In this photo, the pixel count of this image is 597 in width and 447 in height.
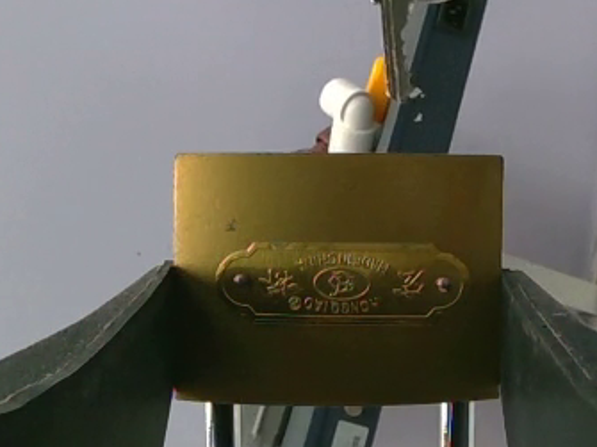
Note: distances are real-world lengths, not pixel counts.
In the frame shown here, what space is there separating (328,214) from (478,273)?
3.1 cm

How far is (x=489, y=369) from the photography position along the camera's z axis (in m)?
0.14

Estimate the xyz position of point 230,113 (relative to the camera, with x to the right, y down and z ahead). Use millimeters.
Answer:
(-73, -122, 776)

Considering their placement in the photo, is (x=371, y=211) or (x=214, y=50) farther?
(x=214, y=50)

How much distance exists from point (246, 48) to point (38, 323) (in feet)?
1.18

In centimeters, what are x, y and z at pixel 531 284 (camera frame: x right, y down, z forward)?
(4.5, 1.2, 13.1)

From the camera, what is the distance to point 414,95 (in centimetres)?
49.0

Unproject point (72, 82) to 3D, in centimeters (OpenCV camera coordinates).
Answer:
(-23.5, -14.8, 75.3)

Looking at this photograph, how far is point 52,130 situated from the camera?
73.9 centimetres

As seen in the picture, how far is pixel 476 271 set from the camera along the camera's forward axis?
0.13m

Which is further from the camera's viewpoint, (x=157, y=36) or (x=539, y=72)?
(x=539, y=72)

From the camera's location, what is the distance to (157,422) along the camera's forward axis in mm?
126

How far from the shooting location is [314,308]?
136mm

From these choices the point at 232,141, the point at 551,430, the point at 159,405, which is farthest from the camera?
the point at 232,141

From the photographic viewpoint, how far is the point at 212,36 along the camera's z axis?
78.8 centimetres

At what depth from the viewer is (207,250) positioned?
13.9 cm

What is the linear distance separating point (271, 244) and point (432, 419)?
66.7cm

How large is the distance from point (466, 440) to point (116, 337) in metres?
0.07

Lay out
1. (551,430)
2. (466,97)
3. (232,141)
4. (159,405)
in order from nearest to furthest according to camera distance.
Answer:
(551,430)
(159,405)
(232,141)
(466,97)

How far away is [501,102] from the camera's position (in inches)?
33.13

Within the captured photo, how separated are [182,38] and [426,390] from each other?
2.308ft

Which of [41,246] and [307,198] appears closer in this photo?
[307,198]
